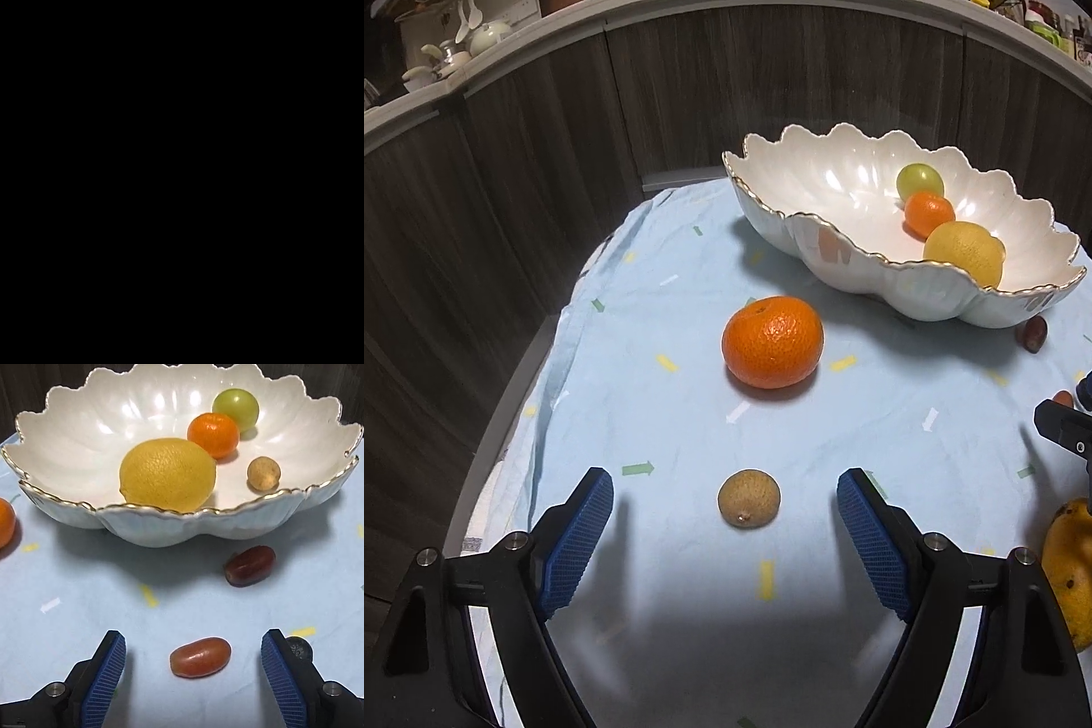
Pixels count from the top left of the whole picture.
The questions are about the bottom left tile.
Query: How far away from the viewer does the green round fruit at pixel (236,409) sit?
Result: 23.0 centimetres
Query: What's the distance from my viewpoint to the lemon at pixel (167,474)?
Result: 14.7 centimetres
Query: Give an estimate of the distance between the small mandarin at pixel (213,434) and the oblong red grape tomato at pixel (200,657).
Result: 17.1 centimetres
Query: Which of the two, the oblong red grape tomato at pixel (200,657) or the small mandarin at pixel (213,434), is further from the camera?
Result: the small mandarin
